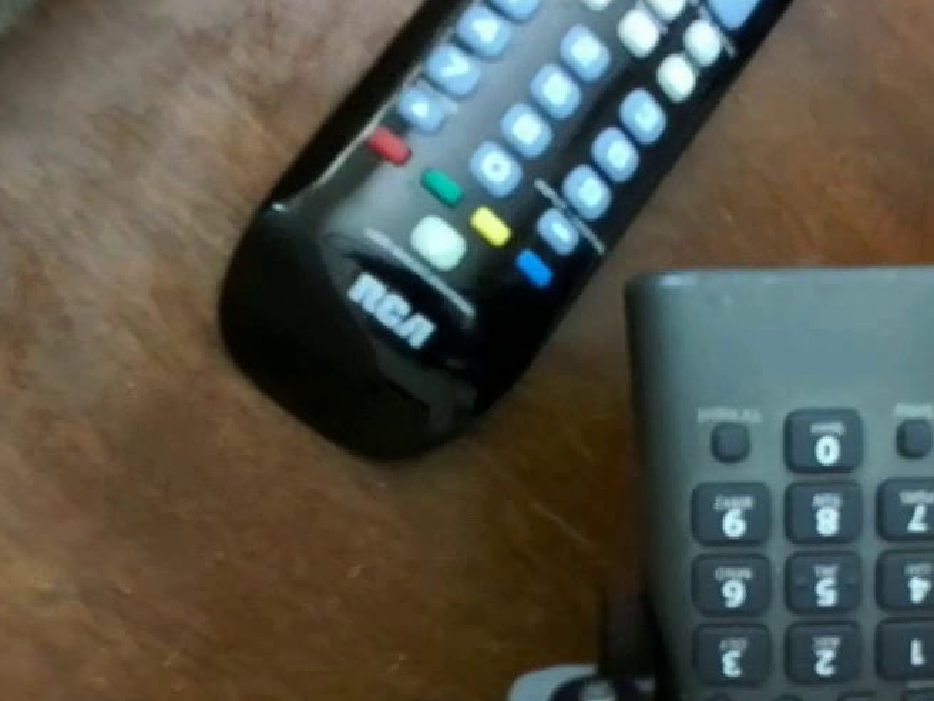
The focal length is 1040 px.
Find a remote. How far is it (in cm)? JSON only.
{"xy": [449, 210], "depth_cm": 16.7}
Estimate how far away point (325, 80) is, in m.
0.180
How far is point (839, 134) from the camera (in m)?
0.219
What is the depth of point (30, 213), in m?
0.165
